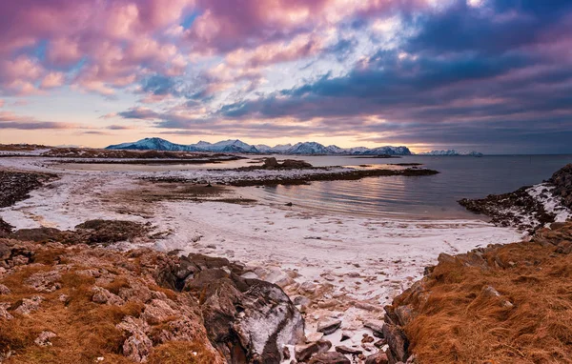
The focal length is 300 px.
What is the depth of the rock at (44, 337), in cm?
409.4
